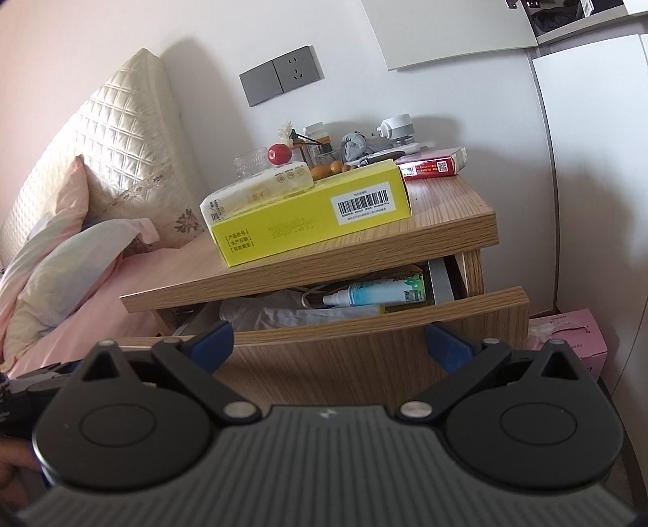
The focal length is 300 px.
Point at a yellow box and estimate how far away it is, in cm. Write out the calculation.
Location: (363, 198)
Edge pixels: (302, 191), (317, 241)
Size in the image = √((317 − 302)² + (241 − 191)²) = 52 px
True size ≈ 4.1 cm
Distance = focal length × true size ÷ size in the image = 300 × 4.1 ÷ 52 = 23.7 cm
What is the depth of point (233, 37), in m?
0.552
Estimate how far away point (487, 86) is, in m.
0.509
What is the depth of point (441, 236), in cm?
19.7
